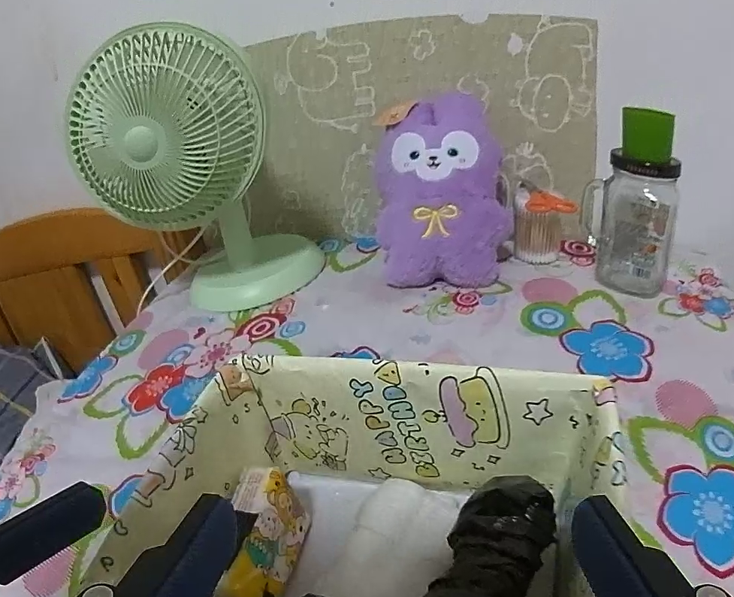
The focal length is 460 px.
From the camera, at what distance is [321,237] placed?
65.5 centimetres

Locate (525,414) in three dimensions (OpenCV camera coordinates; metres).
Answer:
(0.074, 0.053, 0.203)

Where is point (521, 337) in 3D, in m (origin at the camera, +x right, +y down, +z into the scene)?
(0.135, 0.032, 0.389)

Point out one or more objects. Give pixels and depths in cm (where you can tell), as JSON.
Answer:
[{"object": "glass jar", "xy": [636, 228]}, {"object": "purple plush toy", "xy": [441, 198], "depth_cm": 45.7}, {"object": "yellow tissue pack", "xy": [268, 540], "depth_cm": 19.7}, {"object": "green fan", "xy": [167, 137], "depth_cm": 37.6}, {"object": "white folded cloth", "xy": [400, 529], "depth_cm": 20.5}, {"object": "flowered tablecloth", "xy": [693, 431], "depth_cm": 26.0}]

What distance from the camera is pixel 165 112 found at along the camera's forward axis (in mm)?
366

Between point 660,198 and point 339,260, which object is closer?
point 660,198

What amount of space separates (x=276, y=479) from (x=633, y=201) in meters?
0.388

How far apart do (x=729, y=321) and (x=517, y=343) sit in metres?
0.236

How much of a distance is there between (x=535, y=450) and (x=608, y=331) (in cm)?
21.8

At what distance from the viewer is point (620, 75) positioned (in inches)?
17.34

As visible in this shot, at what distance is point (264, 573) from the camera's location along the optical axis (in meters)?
0.189

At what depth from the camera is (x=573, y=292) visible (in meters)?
0.438

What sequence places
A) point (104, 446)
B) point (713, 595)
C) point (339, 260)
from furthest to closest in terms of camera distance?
point (339, 260)
point (104, 446)
point (713, 595)

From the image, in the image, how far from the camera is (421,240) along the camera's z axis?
463 mm

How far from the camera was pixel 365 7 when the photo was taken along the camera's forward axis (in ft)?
1.579

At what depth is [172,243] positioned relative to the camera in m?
0.666

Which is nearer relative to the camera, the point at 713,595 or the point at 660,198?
the point at 713,595

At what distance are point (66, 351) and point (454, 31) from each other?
98.8 centimetres
